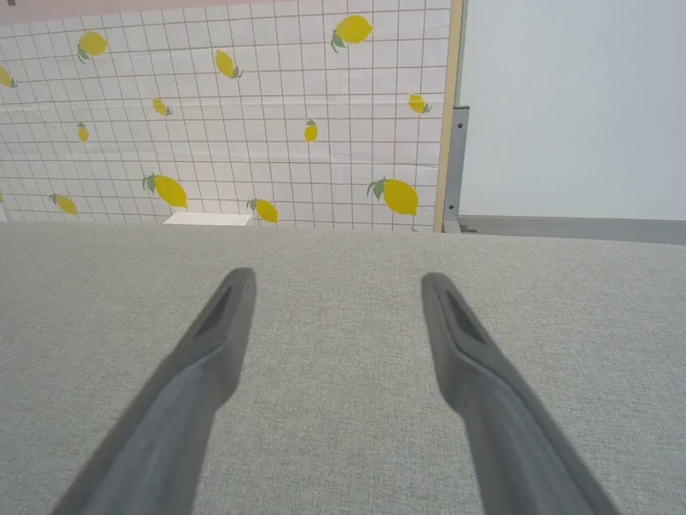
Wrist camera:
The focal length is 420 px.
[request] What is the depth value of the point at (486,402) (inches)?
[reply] 3.0 in
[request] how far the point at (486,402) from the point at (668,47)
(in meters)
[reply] 1.198 m
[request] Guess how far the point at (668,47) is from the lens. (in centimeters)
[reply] 92.1 cm
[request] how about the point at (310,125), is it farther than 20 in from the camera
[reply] Yes
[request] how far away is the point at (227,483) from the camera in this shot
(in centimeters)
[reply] 23.5 cm
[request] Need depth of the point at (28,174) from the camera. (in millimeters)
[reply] 1104 mm
